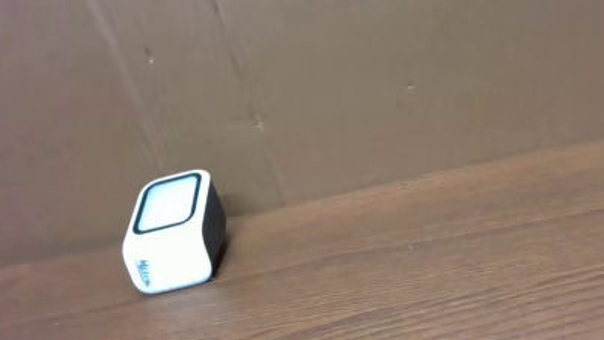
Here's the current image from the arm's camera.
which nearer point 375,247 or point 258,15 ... Point 375,247.
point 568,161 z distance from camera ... 540 millimetres.
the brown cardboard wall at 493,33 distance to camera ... 554 millimetres.
